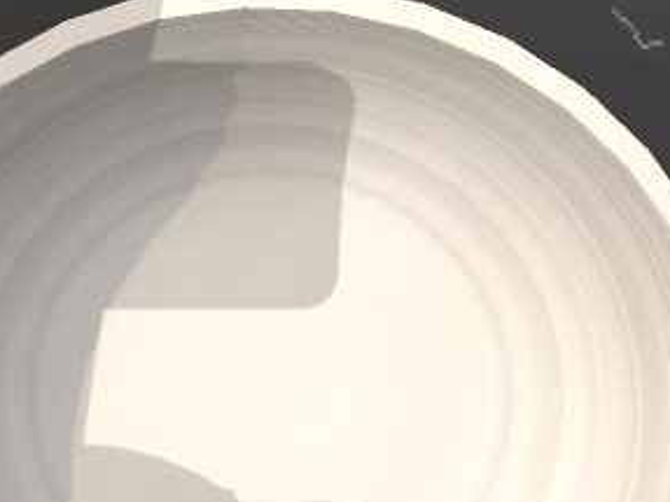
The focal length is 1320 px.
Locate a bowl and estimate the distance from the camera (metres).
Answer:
(276,363), 0.184 metres

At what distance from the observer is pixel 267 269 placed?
0.593 ft

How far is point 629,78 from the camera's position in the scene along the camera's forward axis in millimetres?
180

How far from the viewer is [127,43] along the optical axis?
0.153m

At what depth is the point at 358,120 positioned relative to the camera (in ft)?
0.558

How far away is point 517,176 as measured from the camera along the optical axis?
0.555 ft

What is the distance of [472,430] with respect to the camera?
18.8cm
